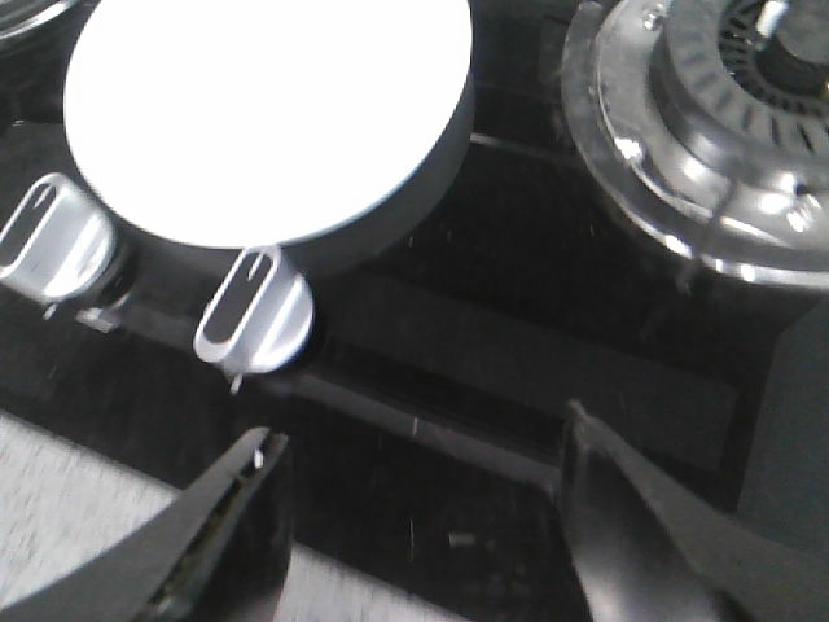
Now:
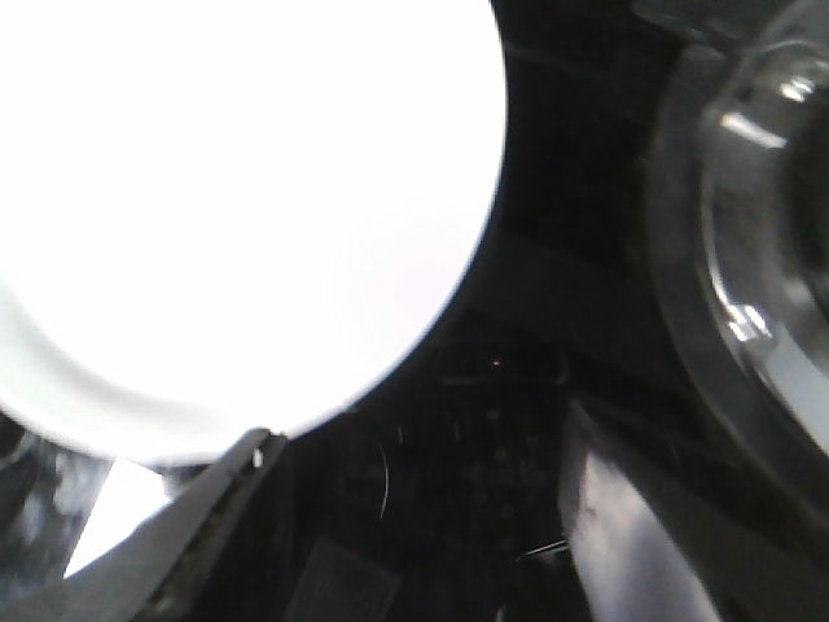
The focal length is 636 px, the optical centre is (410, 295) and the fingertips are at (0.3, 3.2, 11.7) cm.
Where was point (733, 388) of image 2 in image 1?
[622, 177]
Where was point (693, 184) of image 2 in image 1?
[590, 73]
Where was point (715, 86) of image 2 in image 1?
[598, 22]
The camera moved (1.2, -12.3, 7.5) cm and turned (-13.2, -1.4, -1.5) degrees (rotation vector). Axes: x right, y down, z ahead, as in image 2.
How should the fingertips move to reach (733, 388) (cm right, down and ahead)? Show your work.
Match in image 1: (622, 177)
Lens distortion: small
Without the rotation = (622, 177) rotated by (13.2, 1.4, 1.5) degrees = (661, 20)
Shift in y = 20 - 388 = -368 px
Pixels from centre = 20 - 295 = -275 px
Depth = (focal length · move down - pixels from centre · move ahead) / shift = (636 · (-12.3) - (-275) · 7.5) / (-368) = (-7822.8 - (-2062.5)) / (-368) = -5760.3 / (-368) = 15.7 cm
Right of the camera = (x - centre x) · depth / focal length = (733 - 410) · 15.7 / 636 = 8.0 cm
Down from the camera = (y - centre y) · depth / focal length = (388 - 295) · 15.7 / 636 = 2.3 cm
Offset = (right, down, depth) - fingertips = (8.0, 2.3, 15.7) - (0.3, 3.2, 11.7) = (7.7, -0.9, 4.0) cm
Would the fingertips close on that exact spot? no
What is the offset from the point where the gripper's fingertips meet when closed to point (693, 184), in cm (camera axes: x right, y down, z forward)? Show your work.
Match in image 1: (590, 73)
Lens distortion: small
Without the rotation = (590, 73) rotated by (13.2, 1.4, 1.5) degrees = (638, -106)
Shift in y = -106 - 184 = -290 px
Pixels from centre = -106 - 295 = -401 px
Depth = (focal length · move down - pixels from centre · move ahead) / shift = (636 · (-12.3) - (-401) · 7.5) / (-290) = (-7822.8 - (-3007.5)) / (-290) = -4815.3 / (-290) = 16.6 cm
Right of the camera = (x - centre x) · depth / focal length = (693 - 410) · 16.6 / 636 = 7.4 cm
Down from the camera = (y - centre y) · depth / focal length = (184 - 295) · 16.6 / 636 = -2.9 cm
Offset = (right, down, depth) - fingertips = (7.4, -2.9, 16.6) - (0.3, 3.2, 11.7) = (7.1, -6.1, 4.9) cm
Would the fingertips close on that exact spot? no
